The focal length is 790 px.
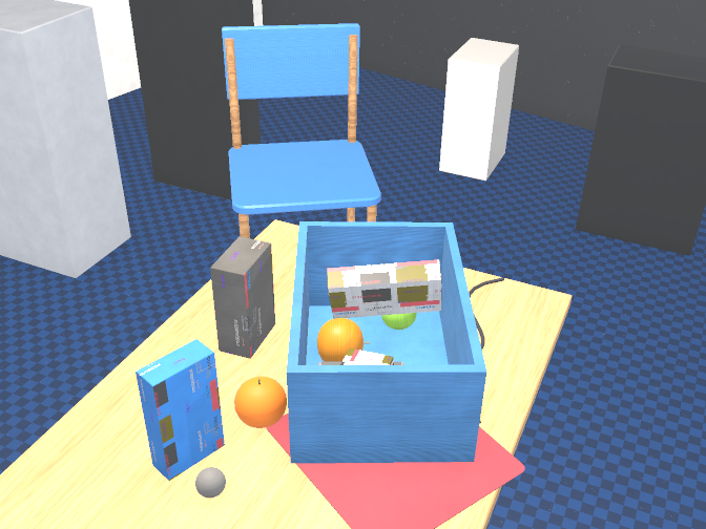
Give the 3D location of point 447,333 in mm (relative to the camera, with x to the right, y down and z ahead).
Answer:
(156, 114, 1303)

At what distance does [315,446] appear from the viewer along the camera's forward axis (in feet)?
3.595

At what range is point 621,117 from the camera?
2.778m

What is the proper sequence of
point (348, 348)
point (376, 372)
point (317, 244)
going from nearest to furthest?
point (376, 372) → point (348, 348) → point (317, 244)

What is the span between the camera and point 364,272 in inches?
47.49

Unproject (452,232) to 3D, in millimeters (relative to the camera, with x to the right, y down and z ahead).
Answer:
(166, -53, 1312)

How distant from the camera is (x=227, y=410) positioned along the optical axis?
1201 mm

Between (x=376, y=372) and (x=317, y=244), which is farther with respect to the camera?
(x=317, y=244)

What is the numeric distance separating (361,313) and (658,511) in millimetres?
1159

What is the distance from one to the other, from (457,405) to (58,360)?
170.0 cm

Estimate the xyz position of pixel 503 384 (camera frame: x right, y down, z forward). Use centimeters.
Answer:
(24.1, 19.2, 125.5)

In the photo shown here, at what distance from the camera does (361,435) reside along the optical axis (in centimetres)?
108.5

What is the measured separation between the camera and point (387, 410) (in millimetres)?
1060

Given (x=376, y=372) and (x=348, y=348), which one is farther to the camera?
(x=348, y=348)

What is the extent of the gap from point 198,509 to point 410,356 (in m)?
0.429

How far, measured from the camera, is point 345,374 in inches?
40.25

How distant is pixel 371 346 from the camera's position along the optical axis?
1323mm

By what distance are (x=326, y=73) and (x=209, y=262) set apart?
816mm

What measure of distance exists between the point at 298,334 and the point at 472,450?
0.966 feet

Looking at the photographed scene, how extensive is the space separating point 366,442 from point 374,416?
0.168ft

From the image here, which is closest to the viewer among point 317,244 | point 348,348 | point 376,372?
point 376,372

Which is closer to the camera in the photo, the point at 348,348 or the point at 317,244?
the point at 348,348

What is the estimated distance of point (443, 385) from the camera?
103.6cm
